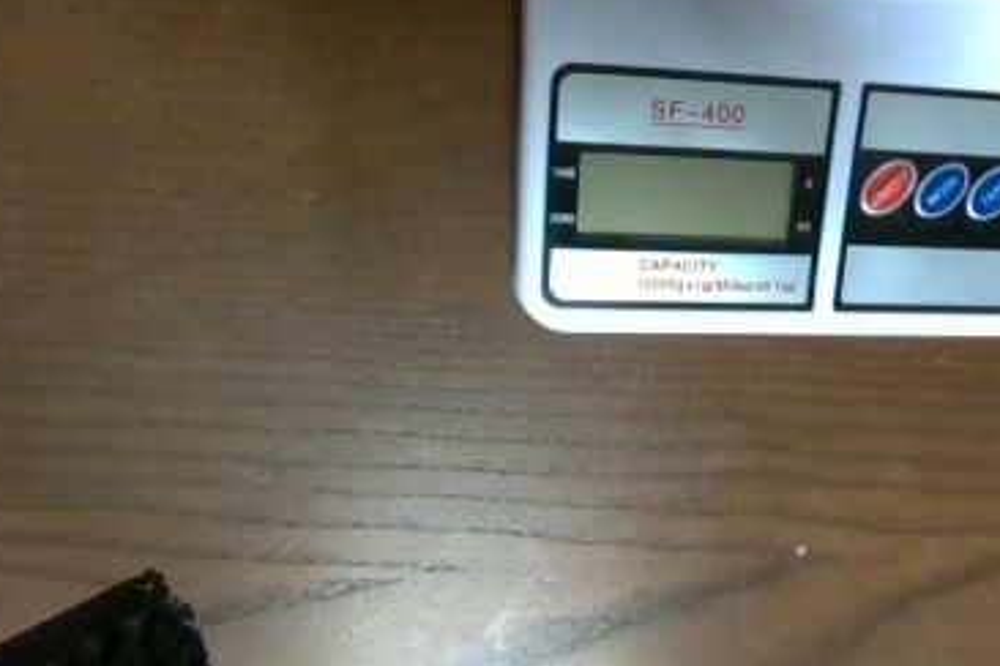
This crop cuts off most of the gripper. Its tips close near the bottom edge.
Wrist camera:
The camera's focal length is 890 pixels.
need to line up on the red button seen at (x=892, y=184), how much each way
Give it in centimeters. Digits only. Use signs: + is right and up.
+6.7, +0.9
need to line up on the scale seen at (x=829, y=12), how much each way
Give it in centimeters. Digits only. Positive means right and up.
+4.8, +4.8
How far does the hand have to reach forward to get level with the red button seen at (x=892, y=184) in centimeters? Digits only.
14.1
